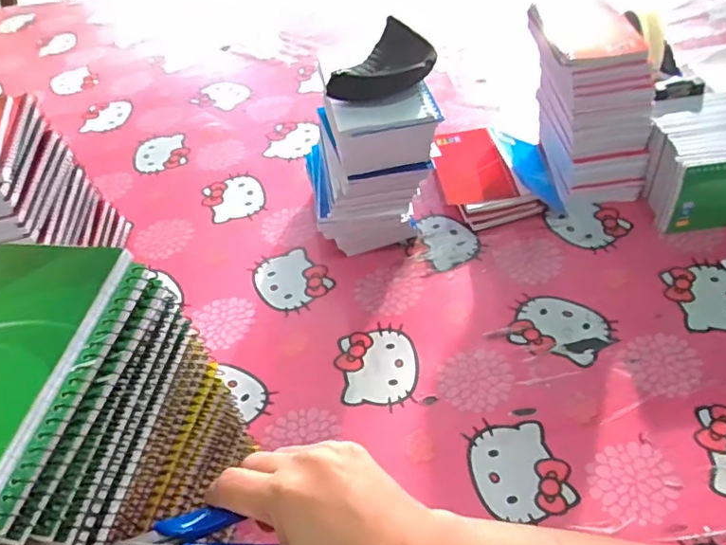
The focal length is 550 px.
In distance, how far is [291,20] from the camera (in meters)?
1.030

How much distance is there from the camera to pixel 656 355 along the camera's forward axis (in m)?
0.471

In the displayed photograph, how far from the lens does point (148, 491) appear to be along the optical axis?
30.3 cm

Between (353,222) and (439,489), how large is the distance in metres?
0.265

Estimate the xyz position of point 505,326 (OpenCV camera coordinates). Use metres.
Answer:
(0.135, 0.051, 0.509)

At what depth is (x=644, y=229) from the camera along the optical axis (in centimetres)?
57.1

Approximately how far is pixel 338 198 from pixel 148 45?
2.180ft

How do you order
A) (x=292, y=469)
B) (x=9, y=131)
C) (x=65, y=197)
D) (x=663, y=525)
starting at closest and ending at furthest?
(x=292, y=469), (x=663, y=525), (x=9, y=131), (x=65, y=197)

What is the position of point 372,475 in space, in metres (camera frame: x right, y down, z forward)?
(0.005, 0.108, 0.287)

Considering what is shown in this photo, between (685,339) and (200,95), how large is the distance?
72.0 centimetres

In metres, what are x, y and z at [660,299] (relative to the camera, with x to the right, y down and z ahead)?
(0.285, 0.027, 0.512)

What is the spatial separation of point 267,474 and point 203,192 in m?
0.486

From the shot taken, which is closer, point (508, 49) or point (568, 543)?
point (568, 543)

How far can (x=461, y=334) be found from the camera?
0.512m

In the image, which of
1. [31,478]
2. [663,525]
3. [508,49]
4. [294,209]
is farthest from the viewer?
[508,49]

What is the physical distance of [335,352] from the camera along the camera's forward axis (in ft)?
1.686

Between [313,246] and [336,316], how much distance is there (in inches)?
3.97

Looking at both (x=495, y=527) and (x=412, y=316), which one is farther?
(x=412, y=316)

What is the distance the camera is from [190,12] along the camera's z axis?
108.4 cm

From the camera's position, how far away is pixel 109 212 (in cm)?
62.7

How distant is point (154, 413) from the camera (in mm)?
297

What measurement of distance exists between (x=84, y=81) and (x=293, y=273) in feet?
1.913

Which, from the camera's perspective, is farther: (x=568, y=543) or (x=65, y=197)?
(x=65, y=197)
